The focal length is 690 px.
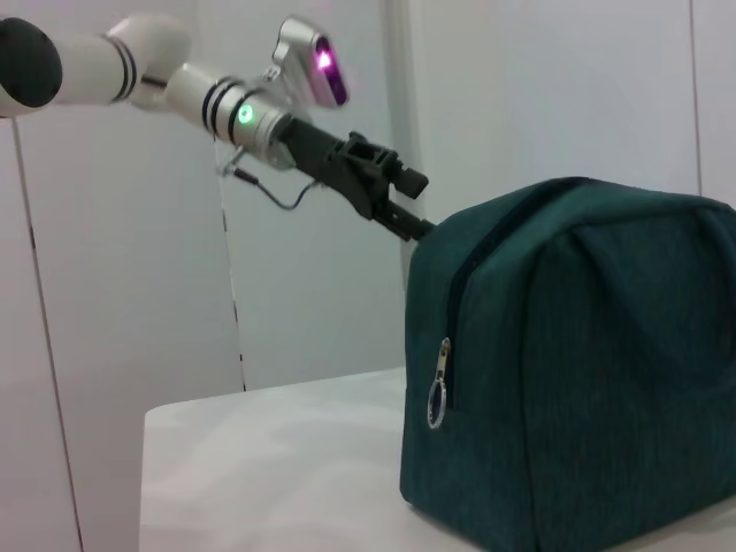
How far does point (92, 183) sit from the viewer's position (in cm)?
133.3

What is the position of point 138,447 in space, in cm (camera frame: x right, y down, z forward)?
(-47.0, 33.7, 139.2)

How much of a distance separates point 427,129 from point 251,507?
0.86 m

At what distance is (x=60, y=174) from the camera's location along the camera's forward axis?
132.1 cm

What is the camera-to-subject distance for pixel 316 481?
539mm

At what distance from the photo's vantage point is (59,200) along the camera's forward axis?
1.32 m

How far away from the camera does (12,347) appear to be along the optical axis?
1.33m

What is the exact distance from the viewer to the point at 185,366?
1393 mm

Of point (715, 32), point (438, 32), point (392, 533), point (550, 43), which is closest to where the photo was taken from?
point (392, 533)

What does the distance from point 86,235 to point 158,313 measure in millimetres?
199

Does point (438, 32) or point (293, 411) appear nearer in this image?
point (293, 411)

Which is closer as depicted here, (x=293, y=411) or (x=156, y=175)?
(x=293, y=411)

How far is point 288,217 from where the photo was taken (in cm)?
135.7

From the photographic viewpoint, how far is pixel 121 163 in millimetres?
1338

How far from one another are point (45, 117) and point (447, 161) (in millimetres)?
755

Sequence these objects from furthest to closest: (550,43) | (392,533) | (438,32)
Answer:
1. (438,32)
2. (550,43)
3. (392,533)

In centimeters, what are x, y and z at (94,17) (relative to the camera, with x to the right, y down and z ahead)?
(-51.8, -48.1, 129.7)

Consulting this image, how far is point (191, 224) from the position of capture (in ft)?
4.49

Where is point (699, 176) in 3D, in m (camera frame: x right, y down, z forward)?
(0.315, -0.099, 0.683)

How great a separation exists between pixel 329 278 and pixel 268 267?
0.12 metres

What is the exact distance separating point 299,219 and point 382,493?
902 millimetres

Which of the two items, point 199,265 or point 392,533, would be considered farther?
point 199,265

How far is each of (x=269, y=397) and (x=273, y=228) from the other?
2.124 feet
